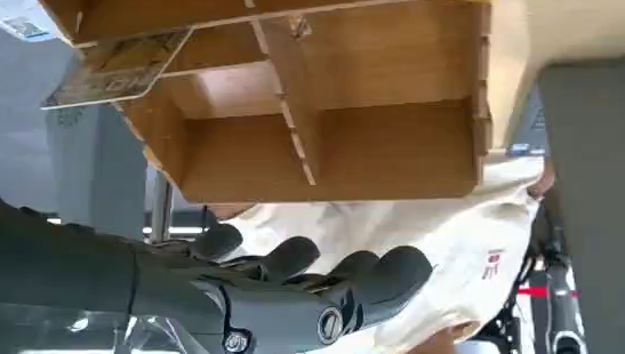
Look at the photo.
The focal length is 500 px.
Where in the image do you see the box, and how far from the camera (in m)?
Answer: (333,114), 0.318 m
